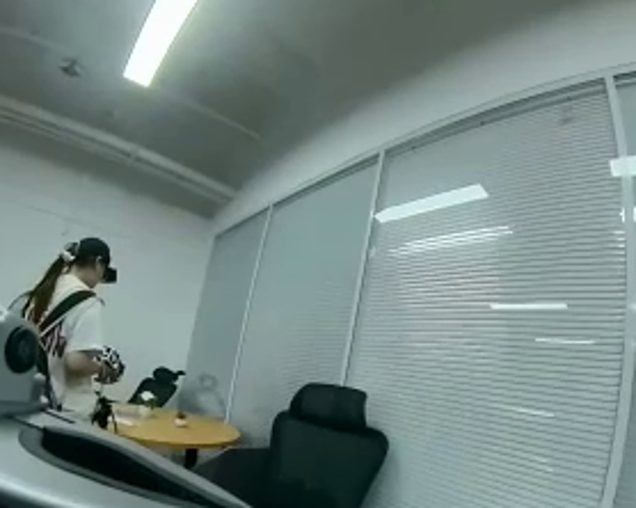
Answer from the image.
What's nearer the camera in this picture, pixel (399, 127) or pixel (207, 51)?
Pixel (399, 127), I think.
Of pixel (108, 168) and pixel (328, 463), which lies nearer to the camera?
Pixel (328, 463) is in front.
Is pixel (252, 97) nearer the camera than pixel (499, 53) is?
nope
How far is pixel (323, 234) from me, looking through this camera?
It's 1.9 m away.
